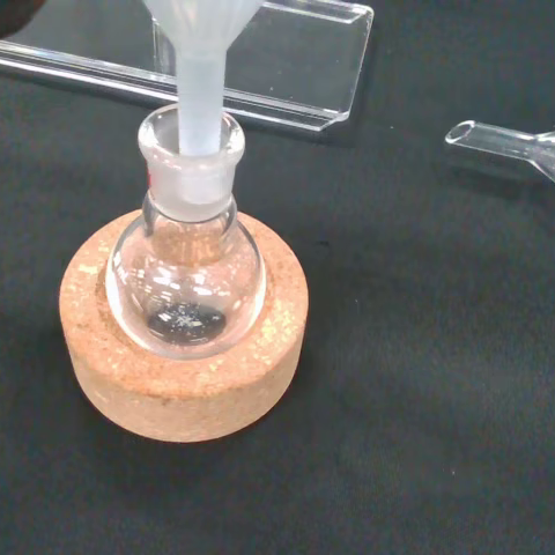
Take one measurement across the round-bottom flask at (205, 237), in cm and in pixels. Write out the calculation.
True size ≈ 3.8 cm
Edge pixels: (130, 225), (255, 245)
Size in pixels = √((255 − 130)² + (245 − 225)²) = 127 px
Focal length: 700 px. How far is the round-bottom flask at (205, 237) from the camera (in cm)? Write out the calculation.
Depth = focal length × true size / size in pixels = 700 × 3.8 / 127 = 20.9 cm
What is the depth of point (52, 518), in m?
0.20
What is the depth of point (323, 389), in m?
0.24
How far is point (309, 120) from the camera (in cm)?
32.3
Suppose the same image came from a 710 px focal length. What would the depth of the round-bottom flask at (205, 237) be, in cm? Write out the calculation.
Depth = focal length × true size / size in pixels = 710 × 3.8 / 127 = 21.2 cm
